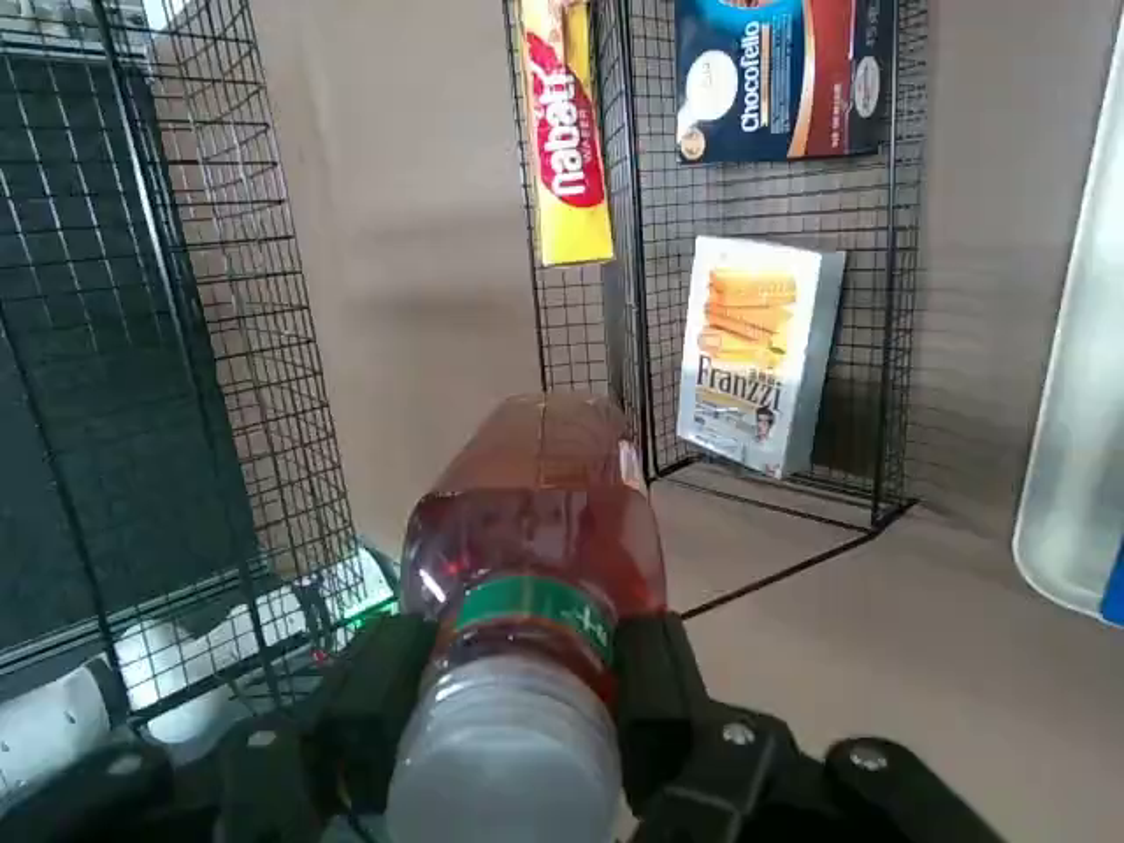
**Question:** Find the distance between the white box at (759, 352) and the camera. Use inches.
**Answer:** 18.3 inches

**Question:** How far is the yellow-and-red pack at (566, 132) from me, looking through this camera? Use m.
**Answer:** 0.323 metres

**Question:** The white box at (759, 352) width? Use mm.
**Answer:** 102 millimetres

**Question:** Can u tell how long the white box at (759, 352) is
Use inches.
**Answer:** 6.3 inches

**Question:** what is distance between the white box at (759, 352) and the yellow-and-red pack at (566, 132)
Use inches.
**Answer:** 8.4 inches

